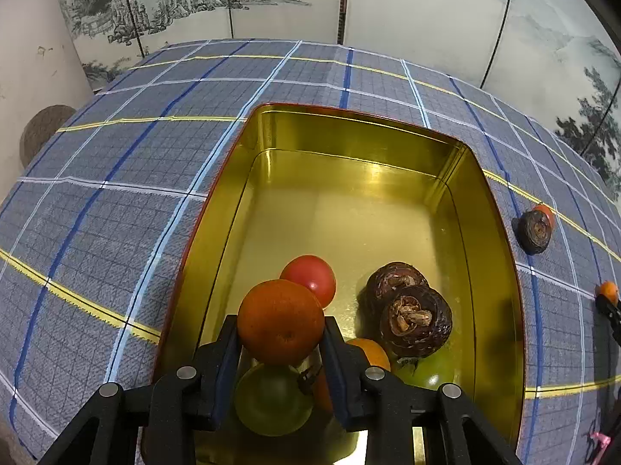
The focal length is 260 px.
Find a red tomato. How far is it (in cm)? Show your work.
Pixel: (307, 270)
Edge pixels: (291, 261), (335, 292)
Span in the image = sqrt((335 - 291)^2 + (292 - 261)^2) = 54 px
Actual span ≈ 2.8 cm
Depth = focal length * actual span / span in the image = 260 * 2.8 / 54 = 13.5 cm
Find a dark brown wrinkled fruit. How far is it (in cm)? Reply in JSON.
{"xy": [417, 316], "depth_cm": 10.1}
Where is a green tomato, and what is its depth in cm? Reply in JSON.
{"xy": [271, 406], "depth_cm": 9.9}
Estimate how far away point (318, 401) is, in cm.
10.7
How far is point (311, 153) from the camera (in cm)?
21.1
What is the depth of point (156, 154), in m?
0.227
